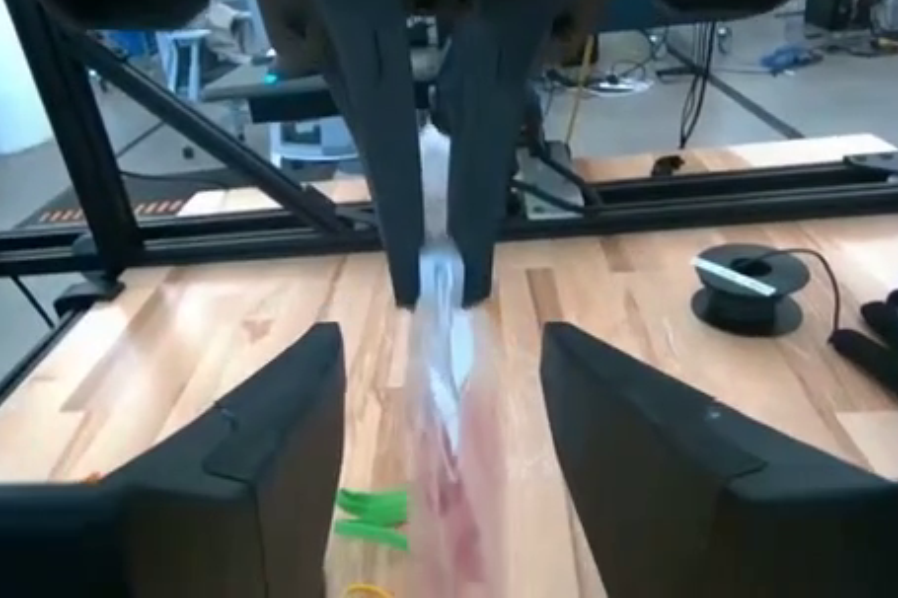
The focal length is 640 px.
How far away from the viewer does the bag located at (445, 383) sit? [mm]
I'd say 115 millimeters.

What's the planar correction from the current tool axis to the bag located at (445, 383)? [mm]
Approximately 1 millimeter to the left and 8 millimeters down.

